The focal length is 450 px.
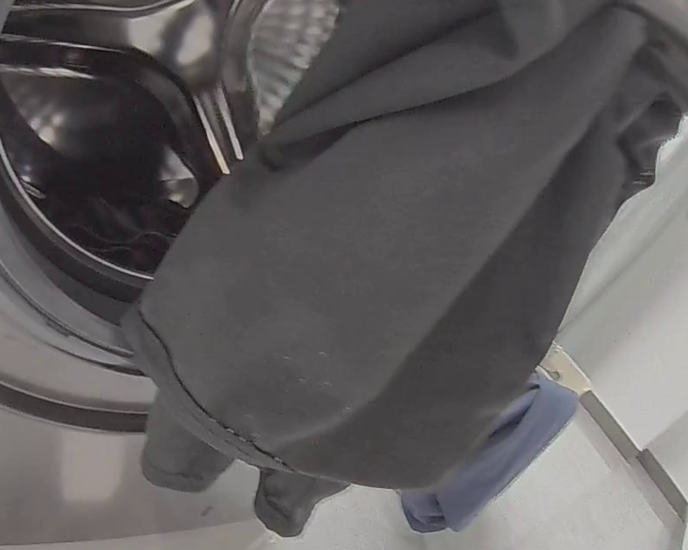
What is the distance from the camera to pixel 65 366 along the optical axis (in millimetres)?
247

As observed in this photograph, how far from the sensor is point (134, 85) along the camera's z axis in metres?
0.430

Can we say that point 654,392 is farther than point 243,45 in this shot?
Yes

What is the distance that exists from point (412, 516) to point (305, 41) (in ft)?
2.382

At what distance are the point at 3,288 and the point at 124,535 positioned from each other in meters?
0.372

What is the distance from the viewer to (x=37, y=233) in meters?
0.241

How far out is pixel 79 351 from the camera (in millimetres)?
245

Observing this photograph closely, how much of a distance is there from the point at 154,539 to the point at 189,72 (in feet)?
1.748

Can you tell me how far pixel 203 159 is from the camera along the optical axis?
1.725 feet

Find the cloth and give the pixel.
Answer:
(404, 252)

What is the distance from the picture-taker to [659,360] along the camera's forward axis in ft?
6.448

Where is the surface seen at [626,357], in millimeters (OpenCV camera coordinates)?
(1417, 370, 2062)

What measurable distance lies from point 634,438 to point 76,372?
255.4cm

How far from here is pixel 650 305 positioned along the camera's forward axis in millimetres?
1995

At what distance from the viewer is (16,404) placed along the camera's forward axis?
236 mm

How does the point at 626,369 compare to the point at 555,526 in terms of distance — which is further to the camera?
the point at 626,369

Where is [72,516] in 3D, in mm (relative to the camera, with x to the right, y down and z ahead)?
(-258, 226, 346)

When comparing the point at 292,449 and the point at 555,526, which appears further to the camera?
the point at 555,526
